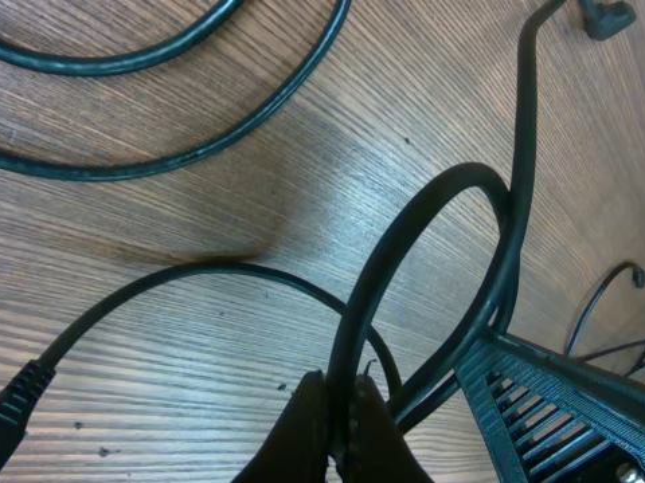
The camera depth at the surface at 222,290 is 203 millimeters.
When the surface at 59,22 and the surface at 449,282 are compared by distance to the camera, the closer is the surface at 59,22.
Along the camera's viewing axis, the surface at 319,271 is 228 millimeters out.
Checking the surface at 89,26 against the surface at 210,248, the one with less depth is the surface at 89,26.
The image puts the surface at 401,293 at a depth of 271 millimeters.
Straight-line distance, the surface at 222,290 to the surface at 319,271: 51 millimeters.
